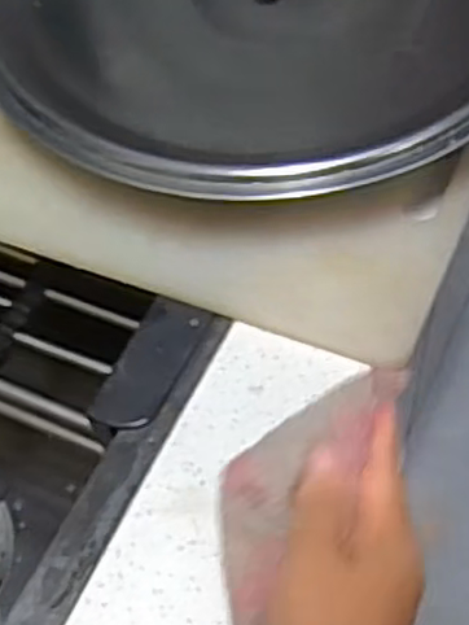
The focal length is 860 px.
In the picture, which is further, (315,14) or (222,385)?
(315,14)

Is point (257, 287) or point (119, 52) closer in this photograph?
point (257, 287)

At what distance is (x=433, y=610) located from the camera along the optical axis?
1.135 metres

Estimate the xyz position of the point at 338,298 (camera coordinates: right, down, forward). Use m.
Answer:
(0.053, -0.006, 0.436)

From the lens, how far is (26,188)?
493 millimetres

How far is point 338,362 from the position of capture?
422 millimetres

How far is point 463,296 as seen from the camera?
1386 mm

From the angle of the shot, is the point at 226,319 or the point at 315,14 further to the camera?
the point at 315,14

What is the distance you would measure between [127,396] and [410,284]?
0.496ft

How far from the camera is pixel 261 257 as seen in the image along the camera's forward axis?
0.460 metres

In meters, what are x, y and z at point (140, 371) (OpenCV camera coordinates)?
(-0.046, 0.030, 0.427)

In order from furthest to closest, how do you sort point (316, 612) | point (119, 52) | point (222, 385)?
point (119, 52) → point (222, 385) → point (316, 612)

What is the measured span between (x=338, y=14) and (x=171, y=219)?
0.525 ft

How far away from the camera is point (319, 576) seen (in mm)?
318

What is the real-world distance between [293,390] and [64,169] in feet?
0.620

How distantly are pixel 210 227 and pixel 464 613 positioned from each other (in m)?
0.866

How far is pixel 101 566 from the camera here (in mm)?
371

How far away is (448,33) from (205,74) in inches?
5.34

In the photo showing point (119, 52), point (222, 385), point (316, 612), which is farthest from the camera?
point (119, 52)

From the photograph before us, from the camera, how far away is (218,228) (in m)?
0.474

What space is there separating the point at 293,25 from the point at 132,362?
0.228 meters

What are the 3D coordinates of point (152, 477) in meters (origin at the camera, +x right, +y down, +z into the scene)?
(-0.038, 0.077, 0.395)

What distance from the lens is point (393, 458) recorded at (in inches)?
15.11
